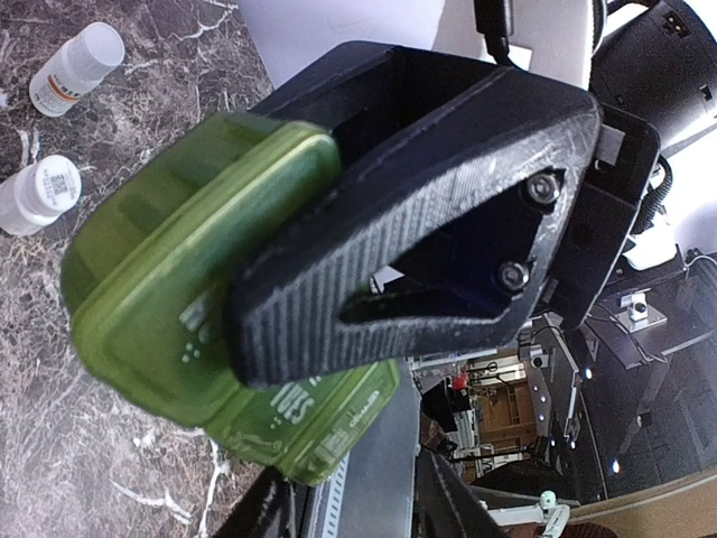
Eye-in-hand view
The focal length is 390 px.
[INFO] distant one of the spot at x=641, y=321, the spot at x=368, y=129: The spot at x=641, y=321
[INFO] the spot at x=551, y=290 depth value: 10.0 cm
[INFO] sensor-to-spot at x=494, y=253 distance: 8.1 cm
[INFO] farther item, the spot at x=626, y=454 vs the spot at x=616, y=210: The spot at x=626, y=454
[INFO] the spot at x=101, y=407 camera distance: 17.5 cm
